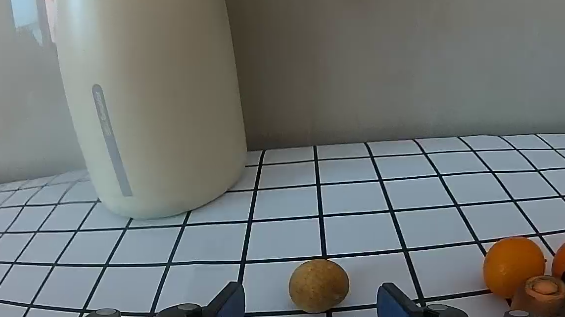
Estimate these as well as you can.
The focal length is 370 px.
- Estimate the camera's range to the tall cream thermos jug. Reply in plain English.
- I'd estimate 18.8cm.
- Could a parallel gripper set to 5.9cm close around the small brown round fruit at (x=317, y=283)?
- yes
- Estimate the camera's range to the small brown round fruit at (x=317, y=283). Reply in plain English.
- 16.7cm, roughly.
